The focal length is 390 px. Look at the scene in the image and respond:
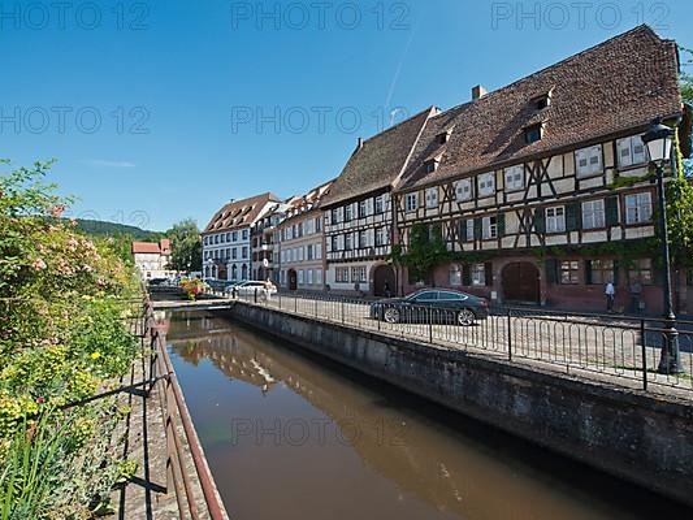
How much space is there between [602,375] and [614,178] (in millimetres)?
13342

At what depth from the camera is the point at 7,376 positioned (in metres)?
3.14

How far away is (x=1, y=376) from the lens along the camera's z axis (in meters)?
3.14

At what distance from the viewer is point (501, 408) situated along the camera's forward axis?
310 inches

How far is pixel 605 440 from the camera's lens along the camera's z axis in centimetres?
612

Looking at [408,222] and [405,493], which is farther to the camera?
[408,222]

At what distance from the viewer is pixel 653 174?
15169mm

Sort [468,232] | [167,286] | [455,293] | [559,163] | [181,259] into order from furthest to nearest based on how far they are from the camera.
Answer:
[181,259] > [167,286] > [468,232] > [559,163] > [455,293]

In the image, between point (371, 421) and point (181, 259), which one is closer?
point (371, 421)

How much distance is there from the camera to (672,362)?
6488mm

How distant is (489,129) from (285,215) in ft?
87.4

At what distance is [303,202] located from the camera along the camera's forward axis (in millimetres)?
41636

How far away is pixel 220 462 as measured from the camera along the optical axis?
739 cm

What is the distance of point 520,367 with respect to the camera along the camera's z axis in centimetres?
735

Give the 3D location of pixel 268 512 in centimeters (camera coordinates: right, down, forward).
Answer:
(-114, 370, 577)

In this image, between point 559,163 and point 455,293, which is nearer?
point 455,293

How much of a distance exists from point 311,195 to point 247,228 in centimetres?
1594

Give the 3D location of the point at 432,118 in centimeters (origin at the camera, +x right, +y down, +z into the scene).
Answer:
(657, -1077, 2971)

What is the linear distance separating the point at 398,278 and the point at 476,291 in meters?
6.04

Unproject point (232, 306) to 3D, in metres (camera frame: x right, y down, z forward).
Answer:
(-8.10, 3.28, 28.10)

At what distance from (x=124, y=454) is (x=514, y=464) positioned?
606cm

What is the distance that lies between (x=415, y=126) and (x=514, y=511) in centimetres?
2843

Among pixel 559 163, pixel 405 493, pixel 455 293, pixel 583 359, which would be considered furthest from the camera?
pixel 559 163
